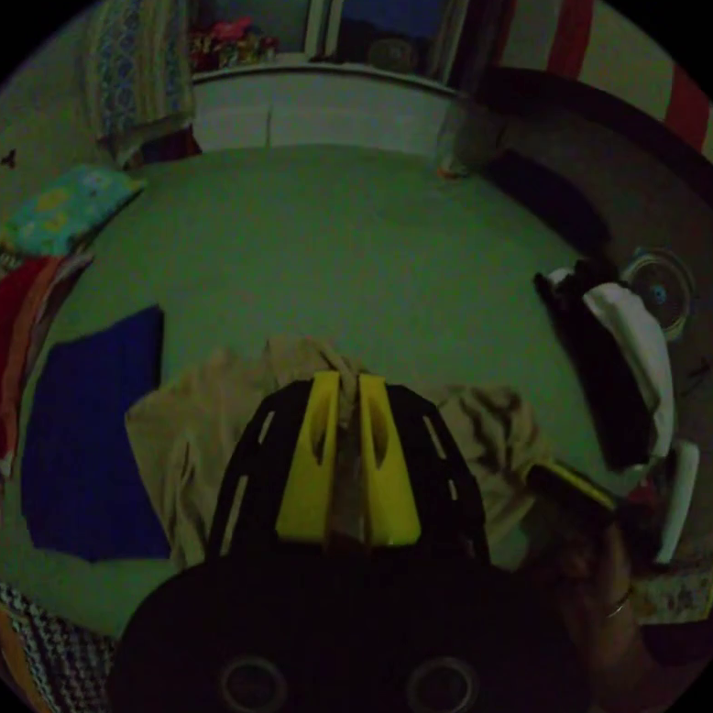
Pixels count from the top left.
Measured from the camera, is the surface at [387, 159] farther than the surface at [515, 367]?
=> yes
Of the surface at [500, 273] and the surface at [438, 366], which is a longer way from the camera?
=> the surface at [500, 273]
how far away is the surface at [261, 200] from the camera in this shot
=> 64.5 cm
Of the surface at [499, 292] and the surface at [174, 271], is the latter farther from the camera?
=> no
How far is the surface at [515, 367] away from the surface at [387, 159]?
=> 116.7 cm
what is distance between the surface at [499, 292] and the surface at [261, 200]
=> 66.8 cm
